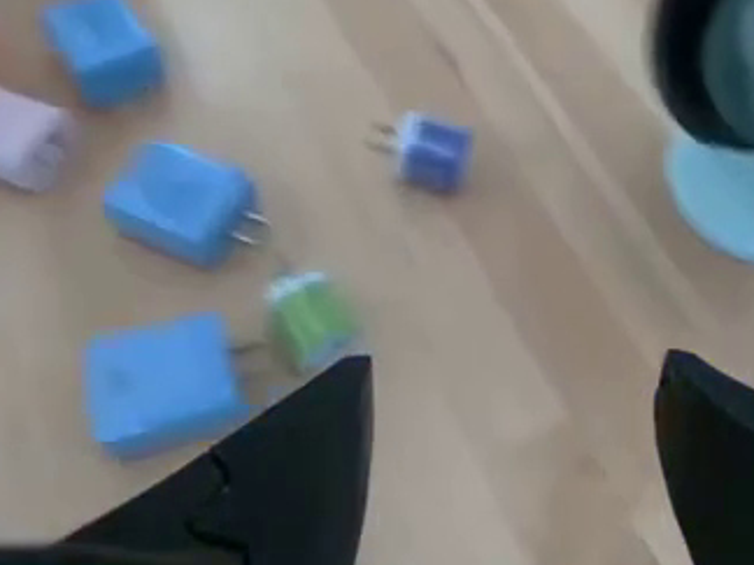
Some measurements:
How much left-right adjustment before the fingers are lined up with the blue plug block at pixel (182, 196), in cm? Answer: It comes to 13.6 centimeters to the left.
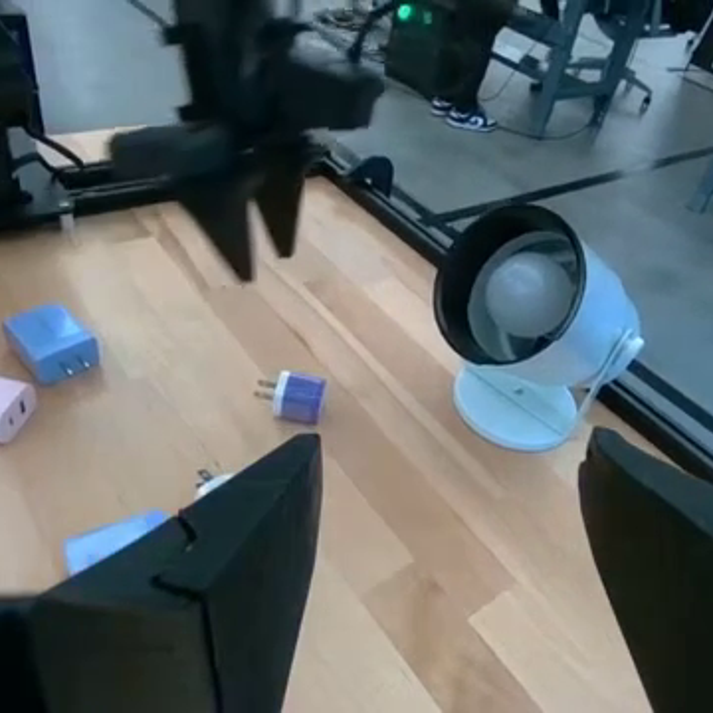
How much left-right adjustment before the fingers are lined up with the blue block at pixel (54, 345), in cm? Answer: It comes to 26.1 centimeters to the left.
